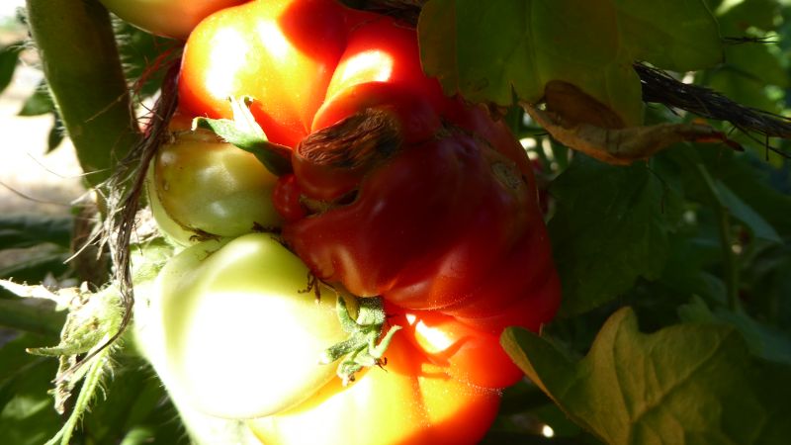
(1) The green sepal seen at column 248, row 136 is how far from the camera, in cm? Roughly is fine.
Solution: It's about 37 centimetres away.
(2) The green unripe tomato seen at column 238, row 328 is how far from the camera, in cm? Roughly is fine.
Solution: It's about 36 centimetres away.
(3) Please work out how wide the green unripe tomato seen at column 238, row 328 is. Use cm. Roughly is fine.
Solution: The green unripe tomato seen at column 238, row 328: about 6 centimetres.
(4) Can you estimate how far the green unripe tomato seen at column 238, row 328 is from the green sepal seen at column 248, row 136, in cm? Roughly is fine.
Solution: About 6 centimetres apart.
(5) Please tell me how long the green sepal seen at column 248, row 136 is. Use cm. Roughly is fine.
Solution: My estimate is 3 centimetres.
